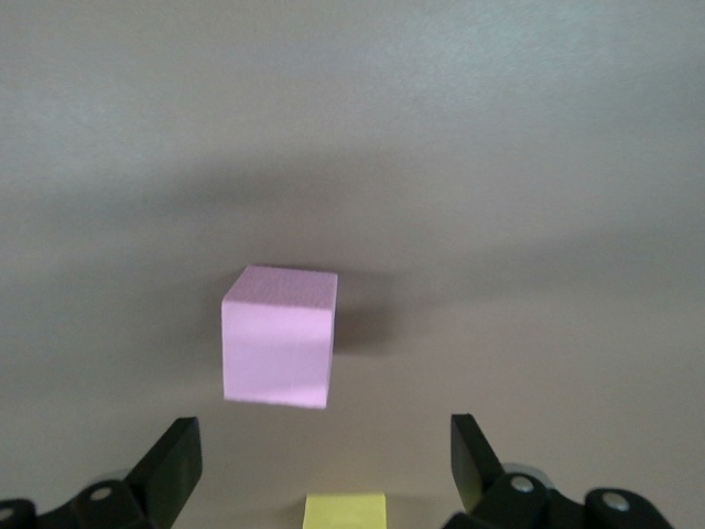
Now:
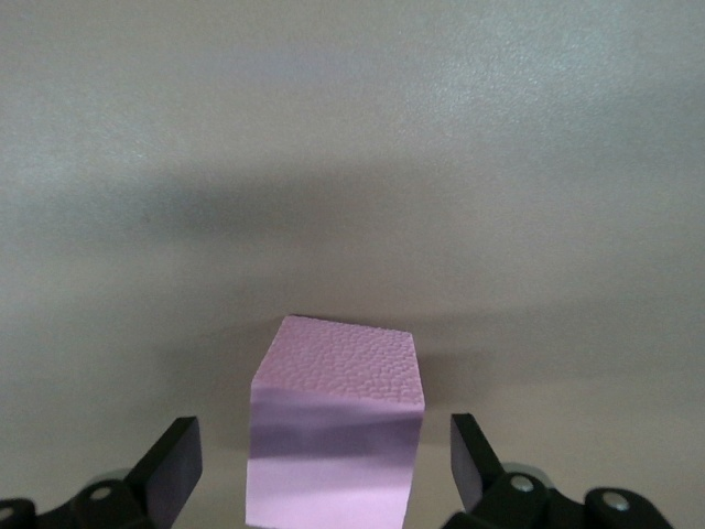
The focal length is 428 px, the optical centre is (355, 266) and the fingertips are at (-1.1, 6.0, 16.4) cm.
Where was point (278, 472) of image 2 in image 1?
[241, 357]
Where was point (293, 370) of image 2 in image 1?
[250, 295]
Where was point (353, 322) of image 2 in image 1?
[296, 268]
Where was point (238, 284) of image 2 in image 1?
[213, 245]
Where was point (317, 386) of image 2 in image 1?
[264, 302]
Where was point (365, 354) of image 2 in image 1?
[300, 285]
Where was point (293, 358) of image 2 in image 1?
[250, 288]
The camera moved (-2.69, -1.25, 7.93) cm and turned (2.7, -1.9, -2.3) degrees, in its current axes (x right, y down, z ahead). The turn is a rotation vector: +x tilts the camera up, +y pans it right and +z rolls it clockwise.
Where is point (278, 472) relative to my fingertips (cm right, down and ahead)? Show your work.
Same point in image 1: (241, 357)
Lens distortion: small
Without the rotation = (241, 357) rotated by (-2.7, 1.9, 2.3) degrees = (251, 373)
Parallax in y = 373 - 472 = -99 px
Pixels from centre = 373 - 266 = 107 px
Depth = (focal length * move down - pixels from centre * move ahead) / parallax = (428 * (-1.25) - 107 * 7.93) / (-99) = (-535 - 848.51) / (-99) = -1383.51 / (-99) = 14.0 cm
Right of the camera = (x - centre x) * depth / focal length = (278 - 355) * 14.0 / 428 = -2.5 cm
Down from the camera = (y - centre y) * depth / focal length = (472 - 266) * 14.0 / 428 = 6.7 cm
Offset = (right, down, depth) - fingertips = (-2.5, 6.7, 14.0) - (-1.1, 6.0, 16.4) = (-1.4, 0.7, -2.4) cm
Between the fingers? maybe
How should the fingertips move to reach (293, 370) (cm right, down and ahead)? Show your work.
Same point in image 1: (250, 295)
Lens distortion: small
Without the rotation = (250, 295) rotated by (-2.7, 1.9, 2.3) degrees = (263, 311)
Parallax in y = 311 - 370 = -59 px
Pixels from centre = 311 - 266 = 45 px
Depth = (focal length * move down - pixels from centre * move ahead) / parallax = (428 * (-1.25) - 45 * 7.93) / (-59) = (-535 - 356.85) / (-59) = -891.85 / (-59) = 15.1 cm
Right of the camera = (x - centre x) * depth / focal length = (293 - 355) * 15.1 / 428 = -2.2 cm
Down from the camera = (y - centre y) * depth / focal length = (370 - 266) * 15.1 / 428 = 3.7 cm
Offset = (right, down, depth) - fingertips = (-2.2, 3.7, 15.1) - (-1.1, 6.0, 16.4) = (-1.1, -2.3, -1.3) cm
Between the fingers? no
